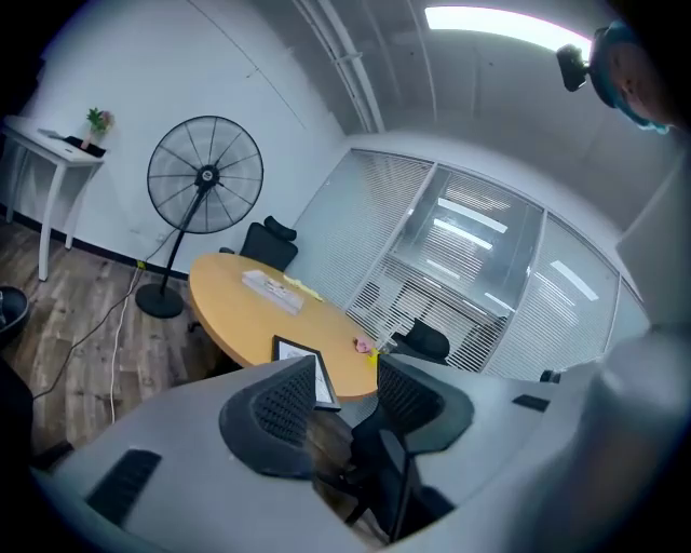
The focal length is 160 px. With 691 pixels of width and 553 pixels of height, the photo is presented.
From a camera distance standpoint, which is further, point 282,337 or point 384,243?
point 384,243

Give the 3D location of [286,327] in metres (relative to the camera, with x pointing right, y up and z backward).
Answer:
(-0.198, -0.171, -0.507)

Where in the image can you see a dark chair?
(381, 470)

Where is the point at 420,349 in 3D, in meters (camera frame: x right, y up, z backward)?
(0.434, -0.430, -0.861)

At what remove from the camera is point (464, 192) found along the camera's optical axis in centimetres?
114.5

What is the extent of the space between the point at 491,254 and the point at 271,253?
186.6 cm

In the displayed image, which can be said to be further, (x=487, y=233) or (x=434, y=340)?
(x=487, y=233)

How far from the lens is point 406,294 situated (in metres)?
1.176

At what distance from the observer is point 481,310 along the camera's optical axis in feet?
3.076

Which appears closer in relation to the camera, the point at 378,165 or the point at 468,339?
the point at 468,339

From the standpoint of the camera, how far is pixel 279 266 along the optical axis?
4.925 ft

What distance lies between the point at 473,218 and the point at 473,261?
373 mm

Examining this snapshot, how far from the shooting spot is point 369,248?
135.3cm

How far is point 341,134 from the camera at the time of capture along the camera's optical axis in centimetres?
176.4

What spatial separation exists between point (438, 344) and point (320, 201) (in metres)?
1.748

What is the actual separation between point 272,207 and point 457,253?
1793 millimetres

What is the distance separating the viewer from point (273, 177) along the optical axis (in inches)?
57.44

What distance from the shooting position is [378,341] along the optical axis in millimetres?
704
